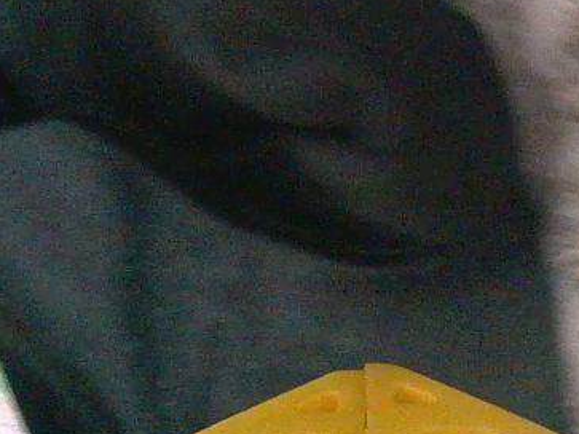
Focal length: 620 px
Operator: From the camera's point of view, how much farther is the surface at (x=522, y=177) than the surface at (x=509, y=433)? [cm] Answer in a sentence.
Robot: Along the optical axis, the surface at (x=522, y=177) is offset behind the surface at (x=509, y=433) by 4.2 cm.
Operator: How far is the surface at (x=563, y=209) from where the picture was taken? [cm] Answer in a sentence.
Robot: The camera's distance to the surface at (x=563, y=209) comes out to 10.9 cm.
Operator: please estimate depth for the surface at (x=380, y=190)
[cm] Answer in a sentence.
Robot: From the lens, the surface at (x=380, y=190) is about 11.0 cm away.
Operator: Give an estimate of the distance between the surface at (x=509, y=433) and the surface at (x=522, y=177). [cm] Answer in a sentence.
Robot: The Euclidean distance from the surface at (x=509, y=433) to the surface at (x=522, y=177) measures 5.6 cm.
Operator: Work out which of the surface at (x=334, y=399) and the surface at (x=551, y=166) is closer to the camera. Answer in a sentence.
Robot: Of the surface at (x=334, y=399) and the surface at (x=551, y=166), the one in front from the camera's view is the surface at (x=334, y=399).
Operator: Check whether the distance from the camera to the surface at (x=361, y=61) is below 6 cm.
Robot: nope
Operator: How far is the surface at (x=563, y=209) located from the surface at (x=361, y=61)? [cm] Answer in a sentence.
Robot: distance from the surface at (x=563, y=209) to the surface at (x=361, y=61) is roughly 4.6 cm
